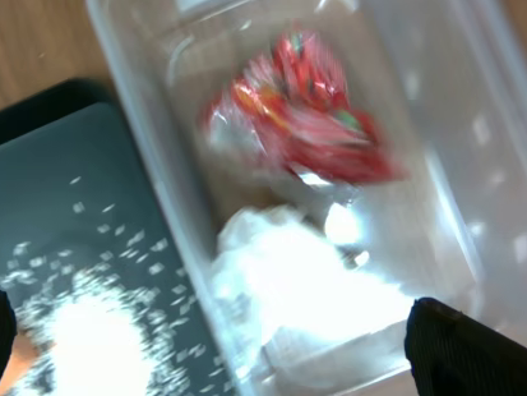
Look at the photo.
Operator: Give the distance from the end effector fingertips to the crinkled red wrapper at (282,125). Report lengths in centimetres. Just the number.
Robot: 18.1
